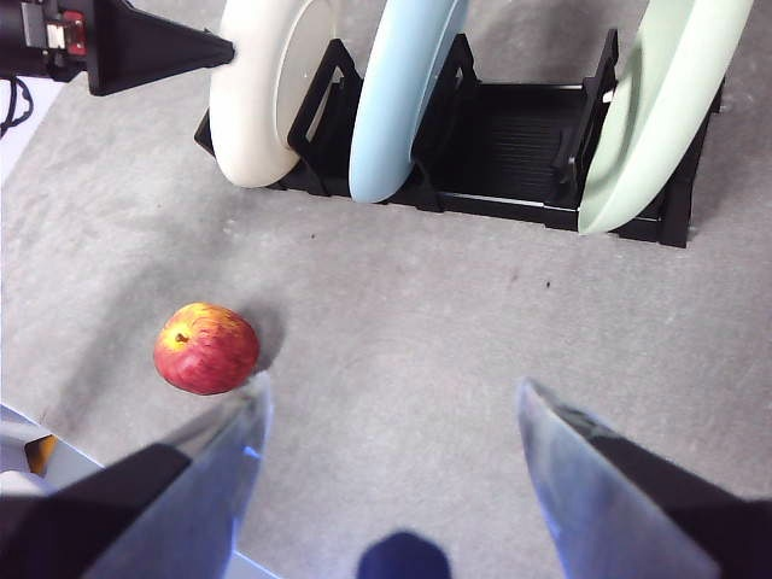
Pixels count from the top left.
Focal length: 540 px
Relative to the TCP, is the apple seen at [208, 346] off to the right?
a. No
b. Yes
a. No

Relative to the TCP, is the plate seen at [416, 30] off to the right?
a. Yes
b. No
a. Yes

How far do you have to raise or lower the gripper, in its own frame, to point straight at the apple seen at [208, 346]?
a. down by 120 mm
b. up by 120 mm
a. down by 120 mm

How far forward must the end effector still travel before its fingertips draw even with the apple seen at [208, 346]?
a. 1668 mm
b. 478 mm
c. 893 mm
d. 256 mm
d. 256 mm

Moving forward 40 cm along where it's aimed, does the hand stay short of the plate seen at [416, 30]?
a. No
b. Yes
a. No

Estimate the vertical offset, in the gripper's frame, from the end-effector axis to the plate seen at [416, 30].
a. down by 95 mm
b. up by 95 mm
b. up by 95 mm

